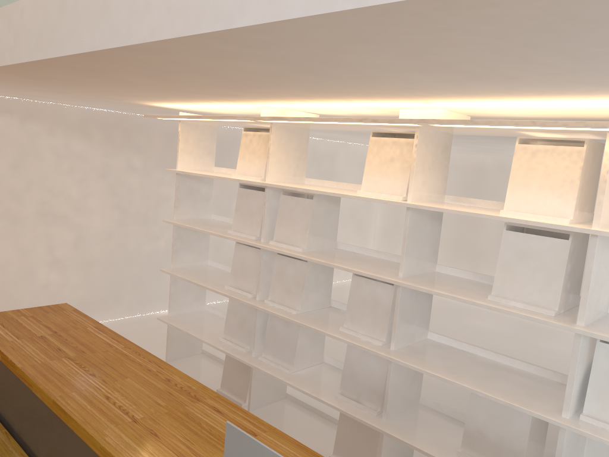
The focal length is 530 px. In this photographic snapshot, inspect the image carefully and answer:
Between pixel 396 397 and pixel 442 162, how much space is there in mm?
1089

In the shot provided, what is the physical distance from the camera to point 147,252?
4.86m

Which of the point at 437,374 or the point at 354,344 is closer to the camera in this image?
the point at 437,374

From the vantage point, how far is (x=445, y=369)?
7.06 feet

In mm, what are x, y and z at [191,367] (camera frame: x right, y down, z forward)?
(-761, 937, 3559)

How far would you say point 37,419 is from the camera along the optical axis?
210 centimetres

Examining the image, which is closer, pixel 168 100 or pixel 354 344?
pixel 354 344

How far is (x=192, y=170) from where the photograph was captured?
3500mm

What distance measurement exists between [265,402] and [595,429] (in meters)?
1.84

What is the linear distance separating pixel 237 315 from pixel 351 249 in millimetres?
820

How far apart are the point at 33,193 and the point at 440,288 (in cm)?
330

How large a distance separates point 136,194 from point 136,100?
5.48 ft

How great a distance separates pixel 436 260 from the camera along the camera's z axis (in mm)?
2480

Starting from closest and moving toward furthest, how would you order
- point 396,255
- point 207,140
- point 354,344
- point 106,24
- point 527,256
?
point 106,24 → point 527,256 → point 354,344 → point 396,255 → point 207,140

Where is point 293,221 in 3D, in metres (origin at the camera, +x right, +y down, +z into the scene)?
(-0.06, -0.04, 2.78)

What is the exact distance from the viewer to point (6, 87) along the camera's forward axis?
3.05m

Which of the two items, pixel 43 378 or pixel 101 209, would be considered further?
pixel 101 209

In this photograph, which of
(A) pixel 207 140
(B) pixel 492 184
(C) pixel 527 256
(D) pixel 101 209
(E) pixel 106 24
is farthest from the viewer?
(B) pixel 492 184

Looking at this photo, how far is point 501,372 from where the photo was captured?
7.16ft

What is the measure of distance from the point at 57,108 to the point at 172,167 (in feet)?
3.70

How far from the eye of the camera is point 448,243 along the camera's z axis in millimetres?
6637

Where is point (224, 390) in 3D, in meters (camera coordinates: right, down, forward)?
(-0.49, 0.98, 3.22)

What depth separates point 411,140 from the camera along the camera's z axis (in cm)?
229
